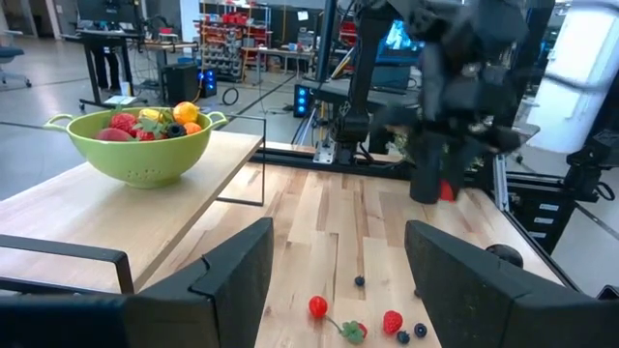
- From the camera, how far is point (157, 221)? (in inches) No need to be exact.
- Roughly 12in.
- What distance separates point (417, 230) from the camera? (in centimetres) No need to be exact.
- Roughly 10cm.
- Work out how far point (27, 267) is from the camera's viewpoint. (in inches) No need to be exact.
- Roughly 9in.
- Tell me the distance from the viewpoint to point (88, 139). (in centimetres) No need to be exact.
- Roughly 31cm.
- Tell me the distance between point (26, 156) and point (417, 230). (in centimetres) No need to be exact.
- Roughly 314cm.
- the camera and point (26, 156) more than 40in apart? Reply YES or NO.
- YES.
